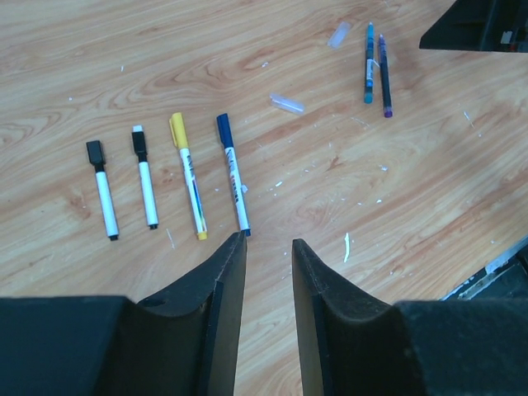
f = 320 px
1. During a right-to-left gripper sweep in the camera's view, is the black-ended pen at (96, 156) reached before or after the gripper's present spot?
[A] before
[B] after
B
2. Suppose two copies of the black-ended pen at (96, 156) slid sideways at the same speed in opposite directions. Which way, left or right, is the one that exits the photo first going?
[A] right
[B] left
B
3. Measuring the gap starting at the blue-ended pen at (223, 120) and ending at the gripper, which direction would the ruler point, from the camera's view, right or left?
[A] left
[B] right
B
